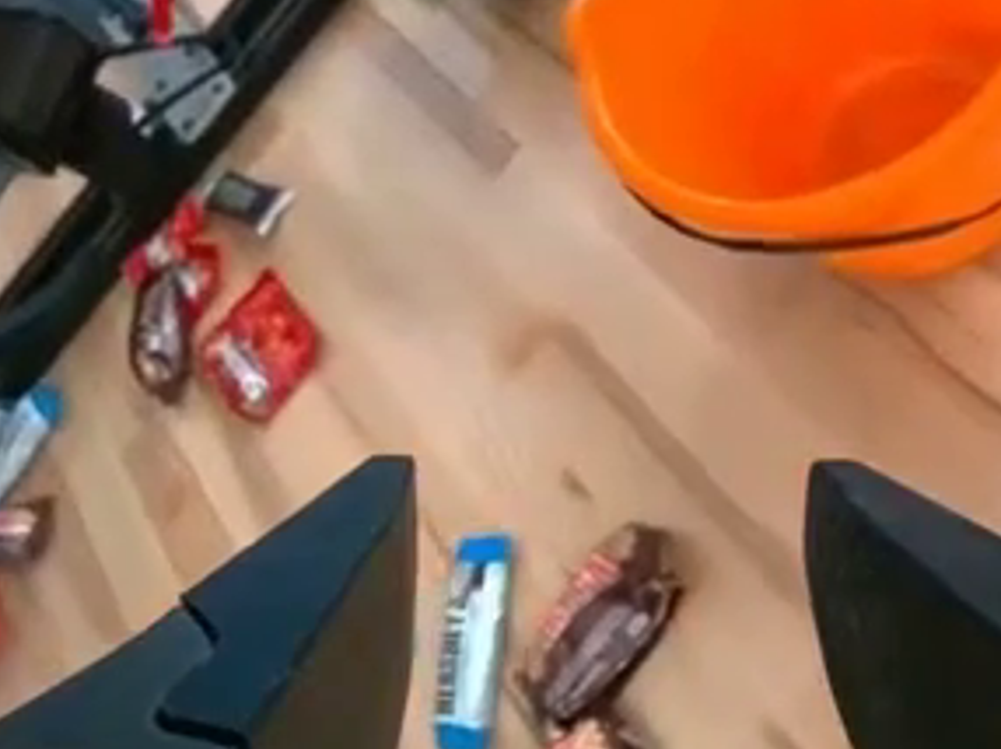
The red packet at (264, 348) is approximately 71 millimeters in width.
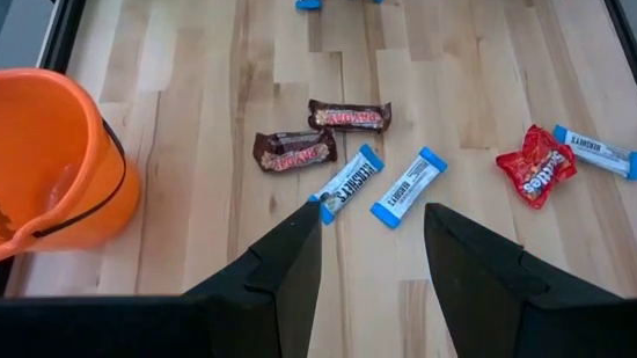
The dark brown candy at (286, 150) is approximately 40 millimeters in width.
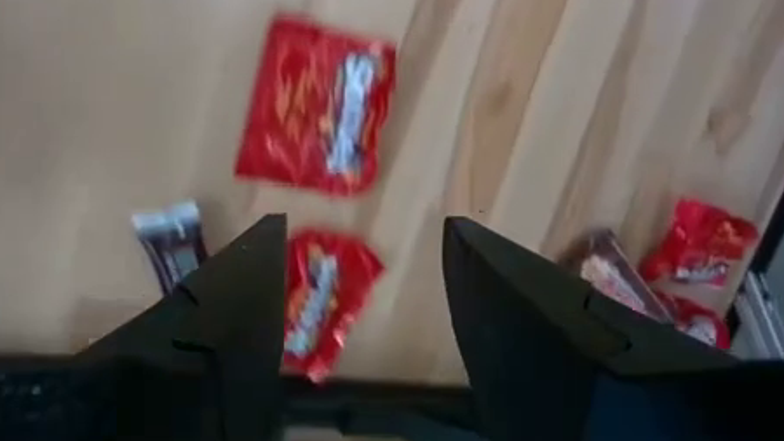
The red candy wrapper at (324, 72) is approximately 67 millimeters in width.
